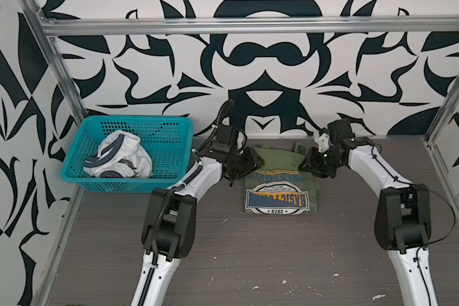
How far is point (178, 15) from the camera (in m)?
0.948
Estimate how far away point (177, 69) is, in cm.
108.4
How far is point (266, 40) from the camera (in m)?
1.008
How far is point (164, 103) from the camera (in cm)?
115.3
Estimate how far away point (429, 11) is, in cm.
94.8
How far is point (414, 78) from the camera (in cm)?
110.8
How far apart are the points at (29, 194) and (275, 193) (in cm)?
66.1
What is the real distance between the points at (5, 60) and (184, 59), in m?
0.445
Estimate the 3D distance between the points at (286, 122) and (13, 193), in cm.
82.3
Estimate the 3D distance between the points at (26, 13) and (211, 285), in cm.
83.8
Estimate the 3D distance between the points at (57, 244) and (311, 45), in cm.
93.4
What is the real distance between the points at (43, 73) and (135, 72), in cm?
24.6
